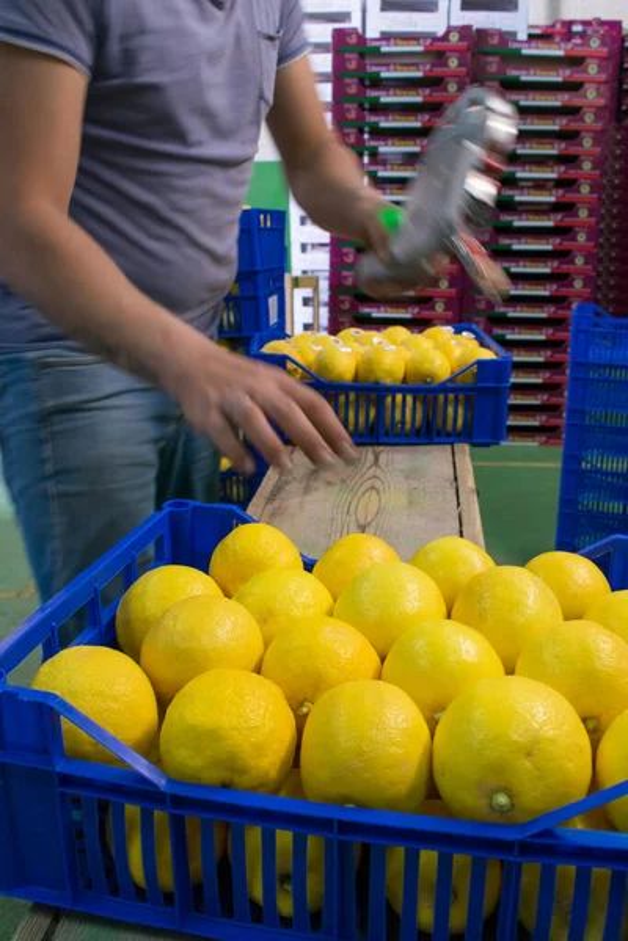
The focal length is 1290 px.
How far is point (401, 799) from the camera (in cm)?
106.5
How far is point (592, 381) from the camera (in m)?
2.184
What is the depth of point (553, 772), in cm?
104.9
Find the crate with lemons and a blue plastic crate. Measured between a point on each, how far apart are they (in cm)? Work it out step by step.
Crate with lemons: pixel (405, 381), depth: about 200.1 cm
Blue plastic crate: pixel (421, 402), depth: about 196.4 cm
Gap in the image plane: about 4.0 cm
Depth gap = 200.1 - 196.4 = 3.7 cm
Total distance = sqrt(gap in the image plane^2 + depth gap^2) = sqrt(4.0^2 + 3.7^2) = 5.4 cm
